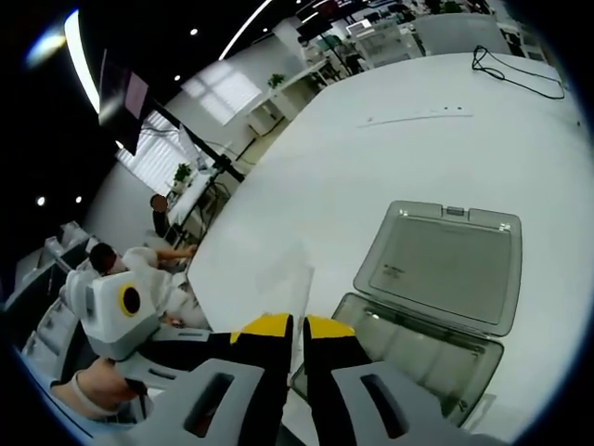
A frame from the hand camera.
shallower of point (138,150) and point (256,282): Point (256,282).
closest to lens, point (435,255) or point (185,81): Point (435,255).
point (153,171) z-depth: 343 centimeters.
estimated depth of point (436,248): 16 centimeters.
